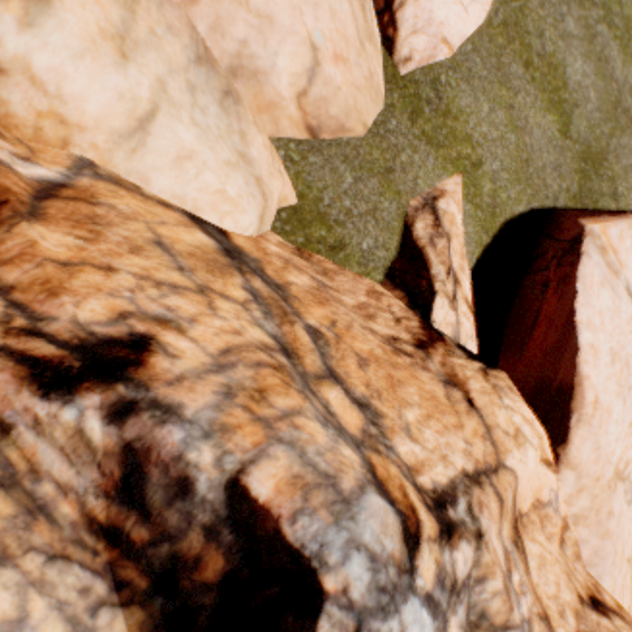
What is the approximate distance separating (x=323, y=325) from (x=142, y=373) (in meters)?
2.06

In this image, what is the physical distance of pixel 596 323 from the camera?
8.21 m

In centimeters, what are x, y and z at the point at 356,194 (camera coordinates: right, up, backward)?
(55, 152, -779)

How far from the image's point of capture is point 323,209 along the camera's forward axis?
753 cm

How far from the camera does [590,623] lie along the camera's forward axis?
5.28 m

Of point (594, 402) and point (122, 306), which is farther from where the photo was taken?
point (594, 402)

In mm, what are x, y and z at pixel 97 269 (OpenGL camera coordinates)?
(-1280, 274, -3919)

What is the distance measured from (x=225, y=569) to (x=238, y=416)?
0.77m

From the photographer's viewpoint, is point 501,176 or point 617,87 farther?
point 617,87

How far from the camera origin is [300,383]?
4129 millimetres

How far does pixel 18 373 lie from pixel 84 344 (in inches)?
13.3

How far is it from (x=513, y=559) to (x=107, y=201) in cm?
410

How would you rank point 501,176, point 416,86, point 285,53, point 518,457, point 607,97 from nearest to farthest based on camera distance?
1. point 518,457
2. point 285,53
3. point 416,86
4. point 501,176
5. point 607,97

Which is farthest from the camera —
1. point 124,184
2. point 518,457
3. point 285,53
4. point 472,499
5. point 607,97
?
point 607,97

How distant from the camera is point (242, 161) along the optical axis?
248 inches

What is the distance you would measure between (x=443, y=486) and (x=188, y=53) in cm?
452

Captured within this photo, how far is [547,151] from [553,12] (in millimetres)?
2857

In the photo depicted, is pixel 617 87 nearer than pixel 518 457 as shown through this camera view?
No

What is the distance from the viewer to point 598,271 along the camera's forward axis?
339 inches

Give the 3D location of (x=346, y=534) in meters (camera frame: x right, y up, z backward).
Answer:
(0.18, -1.16, -3.26)

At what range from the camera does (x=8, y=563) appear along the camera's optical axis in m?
2.97

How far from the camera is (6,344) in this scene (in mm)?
3199

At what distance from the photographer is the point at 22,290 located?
3.56 meters
